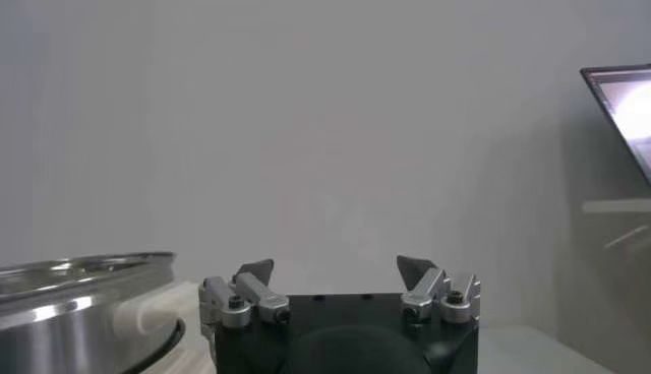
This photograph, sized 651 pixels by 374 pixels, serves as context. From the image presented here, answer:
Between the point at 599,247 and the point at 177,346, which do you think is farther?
the point at 599,247

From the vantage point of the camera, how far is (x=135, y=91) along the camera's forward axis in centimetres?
59.2

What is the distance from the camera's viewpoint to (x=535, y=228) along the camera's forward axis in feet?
1.98

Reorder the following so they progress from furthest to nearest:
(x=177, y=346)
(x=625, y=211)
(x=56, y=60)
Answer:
(x=56, y=60) → (x=625, y=211) → (x=177, y=346)

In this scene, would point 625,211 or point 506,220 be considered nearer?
point 625,211

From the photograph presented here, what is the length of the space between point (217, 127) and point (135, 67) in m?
0.18

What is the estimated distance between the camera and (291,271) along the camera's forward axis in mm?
591

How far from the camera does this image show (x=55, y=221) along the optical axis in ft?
1.92

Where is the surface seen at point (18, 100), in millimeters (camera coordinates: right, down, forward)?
(-542, -163, 583)

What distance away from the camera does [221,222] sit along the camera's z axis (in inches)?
23.42

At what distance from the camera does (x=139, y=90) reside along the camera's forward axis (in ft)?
1.94

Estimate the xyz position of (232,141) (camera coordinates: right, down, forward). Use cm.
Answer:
(-17.0, -9.1, 59.8)

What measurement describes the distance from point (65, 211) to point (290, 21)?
1.723 ft

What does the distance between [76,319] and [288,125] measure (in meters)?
0.45

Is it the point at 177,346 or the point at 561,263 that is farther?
the point at 561,263

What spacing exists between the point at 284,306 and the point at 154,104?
22.42 inches

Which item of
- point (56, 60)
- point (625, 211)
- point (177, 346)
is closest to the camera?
point (177, 346)

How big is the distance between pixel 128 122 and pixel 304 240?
377 mm

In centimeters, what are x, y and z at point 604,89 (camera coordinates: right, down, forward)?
(45.8, -17.1, 54.8)

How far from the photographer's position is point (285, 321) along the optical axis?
14.7 cm

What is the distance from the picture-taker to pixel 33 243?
1.887 feet

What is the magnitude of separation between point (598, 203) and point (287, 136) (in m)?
0.51

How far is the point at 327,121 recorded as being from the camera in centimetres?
60.3
